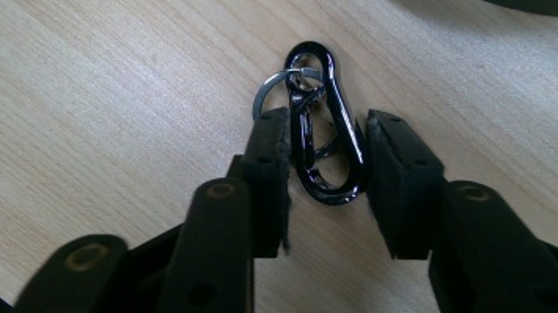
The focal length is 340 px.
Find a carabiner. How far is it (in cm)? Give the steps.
Location: (334, 195)
Edge pixels: (291, 127), (354, 119)
Apparent size = sqrt((354 - 291)**2 + (127 - 119)**2) = 64 px
Actual size ~ 1.7 cm
Distance = focal length * actual size / apparent size = 340 * 1.7 / 64 = 9.0 cm
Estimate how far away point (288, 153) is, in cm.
8.7
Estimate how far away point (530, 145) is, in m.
0.106
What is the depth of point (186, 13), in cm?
11.0
